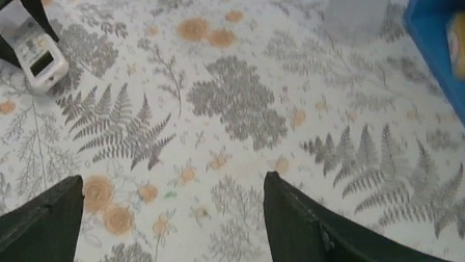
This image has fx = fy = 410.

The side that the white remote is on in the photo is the left.
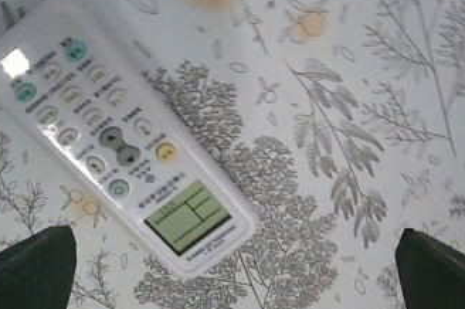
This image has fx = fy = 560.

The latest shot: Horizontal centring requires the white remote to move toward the right.
